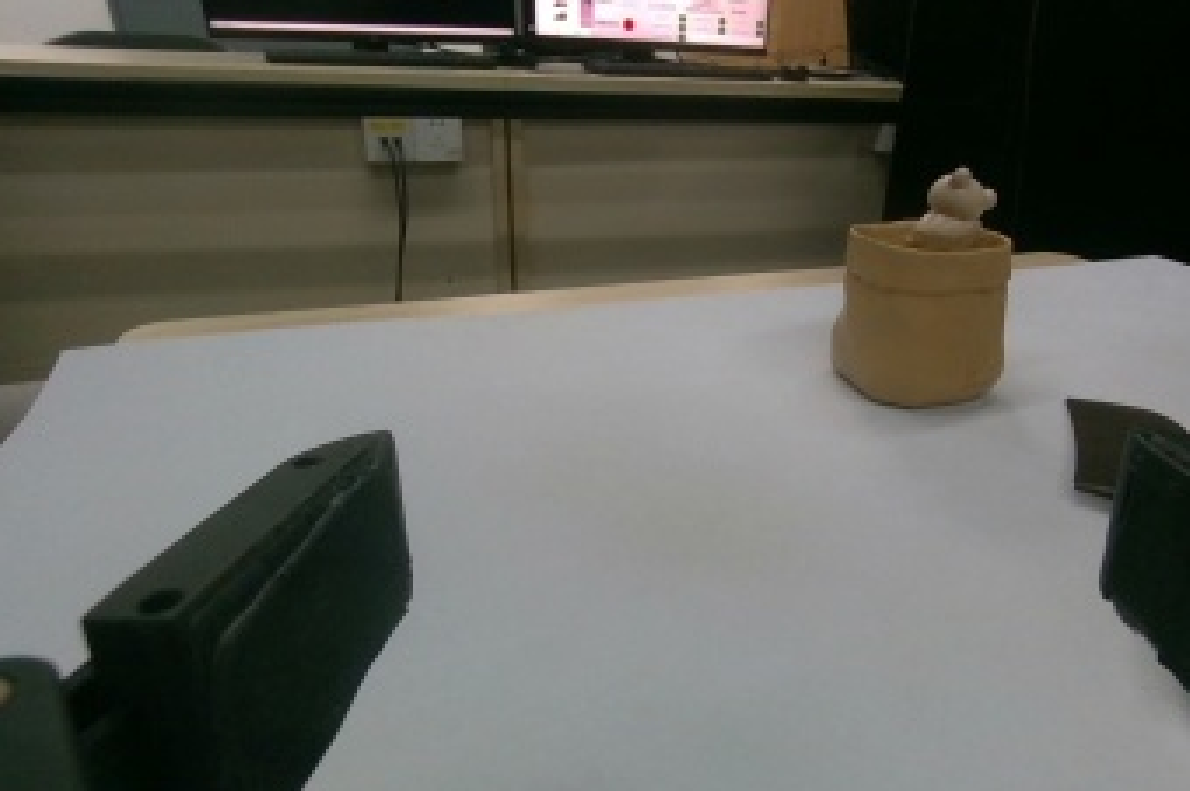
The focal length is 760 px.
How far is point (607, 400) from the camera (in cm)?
35.9
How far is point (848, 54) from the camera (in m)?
2.08
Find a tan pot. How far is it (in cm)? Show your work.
Position in the image: (918, 330)
Edges: (846, 309), (1003, 320)
Apparent size = sqrt((1003 - 846)^2 + (320 - 309)^2) = 157 px
True size ≈ 7.4 cm
Depth = focal length * true size / apparent size = 760 * 7.4 / 157 = 35.8 cm
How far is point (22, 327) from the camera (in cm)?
121.2
